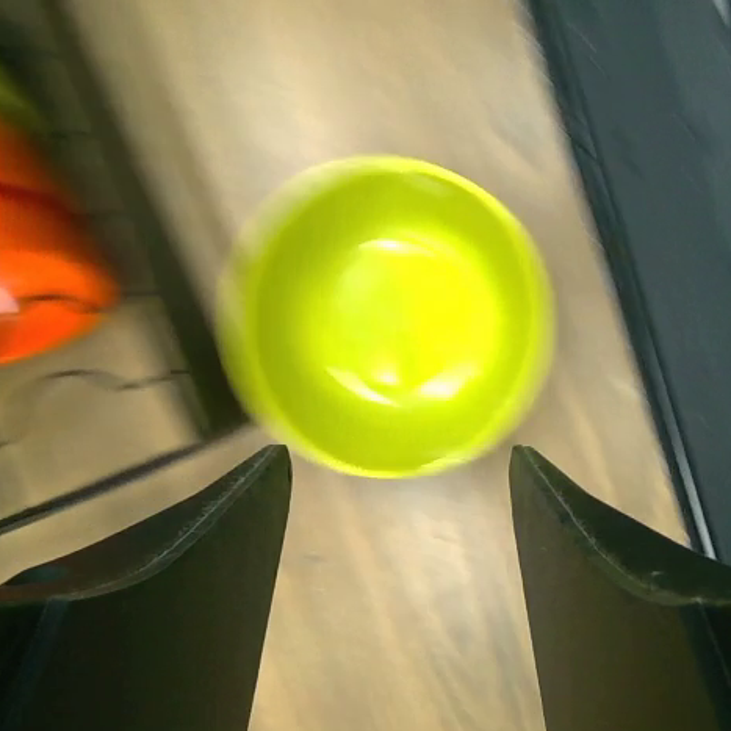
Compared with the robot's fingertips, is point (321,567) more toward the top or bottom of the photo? Point (321,567) is nearer the bottom of the photo than the robot's fingertips.
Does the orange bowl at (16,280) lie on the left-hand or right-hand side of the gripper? Left for the orange bowl at (16,280).
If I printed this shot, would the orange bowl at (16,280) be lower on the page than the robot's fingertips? Nope.
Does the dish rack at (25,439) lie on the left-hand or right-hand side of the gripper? Left for the dish rack at (25,439).
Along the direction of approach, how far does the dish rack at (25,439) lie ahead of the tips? 8.2 cm ahead.
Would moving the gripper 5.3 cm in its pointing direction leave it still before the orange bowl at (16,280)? yep
